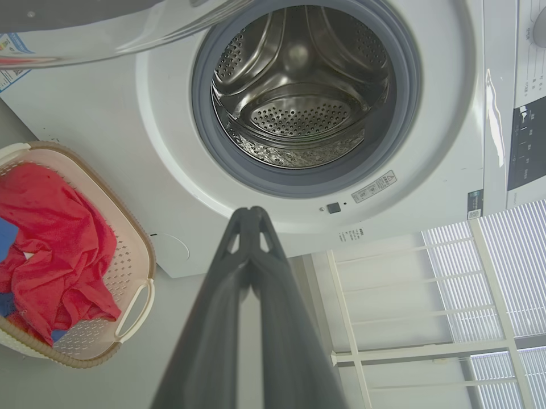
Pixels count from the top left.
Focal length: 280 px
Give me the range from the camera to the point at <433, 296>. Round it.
approximately 1.9 m
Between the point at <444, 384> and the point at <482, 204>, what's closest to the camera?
the point at <482, 204>
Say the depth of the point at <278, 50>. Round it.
approximately 0.7 m
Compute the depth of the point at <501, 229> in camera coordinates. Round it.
approximately 1.8 m
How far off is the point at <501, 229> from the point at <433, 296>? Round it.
approximately 0.6 m
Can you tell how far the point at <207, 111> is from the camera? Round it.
approximately 0.4 m
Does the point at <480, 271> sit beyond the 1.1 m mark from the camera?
yes
